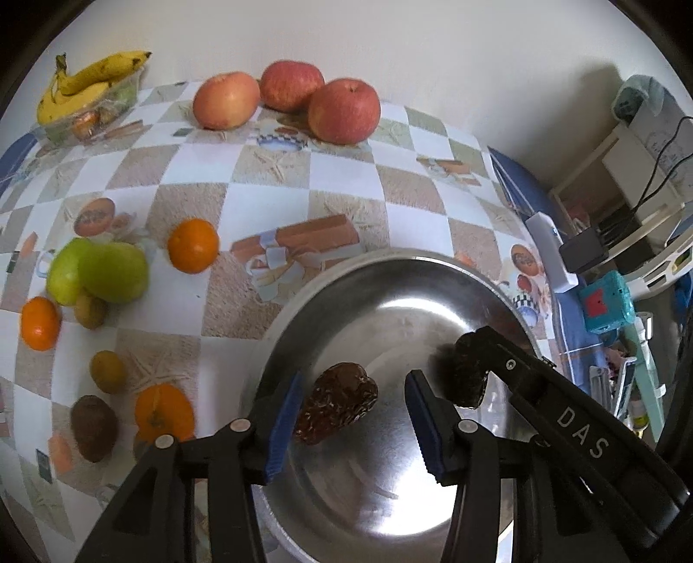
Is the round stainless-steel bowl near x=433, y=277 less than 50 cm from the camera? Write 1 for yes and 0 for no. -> 1
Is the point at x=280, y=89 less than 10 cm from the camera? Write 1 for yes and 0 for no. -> 0
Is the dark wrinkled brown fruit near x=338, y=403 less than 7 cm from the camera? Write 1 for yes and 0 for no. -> 0
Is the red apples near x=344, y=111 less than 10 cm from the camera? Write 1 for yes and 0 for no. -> 0
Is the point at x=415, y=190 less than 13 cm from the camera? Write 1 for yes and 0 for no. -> 0
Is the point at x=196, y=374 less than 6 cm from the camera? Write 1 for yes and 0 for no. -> 0
